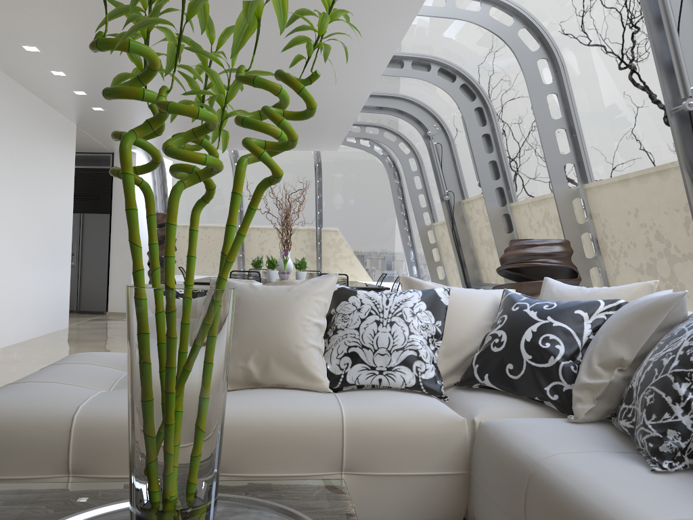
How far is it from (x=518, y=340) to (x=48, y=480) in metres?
1.78

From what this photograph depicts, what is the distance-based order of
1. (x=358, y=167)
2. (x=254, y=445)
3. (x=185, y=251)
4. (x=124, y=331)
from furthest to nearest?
(x=185, y=251) → (x=358, y=167) → (x=124, y=331) → (x=254, y=445)

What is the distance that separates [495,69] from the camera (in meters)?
5.91

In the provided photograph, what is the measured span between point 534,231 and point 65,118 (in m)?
6.33

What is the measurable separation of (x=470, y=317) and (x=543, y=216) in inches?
134

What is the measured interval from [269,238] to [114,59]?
20.1 ft

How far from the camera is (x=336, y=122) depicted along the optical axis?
7.93 m

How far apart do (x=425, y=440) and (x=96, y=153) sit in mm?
10189

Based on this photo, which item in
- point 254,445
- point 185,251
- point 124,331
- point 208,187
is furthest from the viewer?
point 185,251

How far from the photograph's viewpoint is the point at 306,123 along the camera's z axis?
317 inches

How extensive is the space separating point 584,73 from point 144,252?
28.4 feet

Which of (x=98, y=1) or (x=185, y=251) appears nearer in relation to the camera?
(x=98, y=1)

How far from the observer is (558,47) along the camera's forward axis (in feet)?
15.9

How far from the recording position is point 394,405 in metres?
2.23

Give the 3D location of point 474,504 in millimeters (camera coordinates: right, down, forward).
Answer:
(453, 868, 2130)

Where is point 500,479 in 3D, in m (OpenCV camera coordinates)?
(0.48, 0.69, 1.88)

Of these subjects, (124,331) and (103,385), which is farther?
(124,331)

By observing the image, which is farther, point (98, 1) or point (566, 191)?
point (566, 191)

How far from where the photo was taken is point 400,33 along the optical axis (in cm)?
487

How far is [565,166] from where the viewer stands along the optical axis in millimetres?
5265

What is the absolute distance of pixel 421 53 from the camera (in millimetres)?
6264

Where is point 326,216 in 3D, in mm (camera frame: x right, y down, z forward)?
(-381, -833, 11455)

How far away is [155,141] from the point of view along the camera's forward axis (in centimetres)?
963
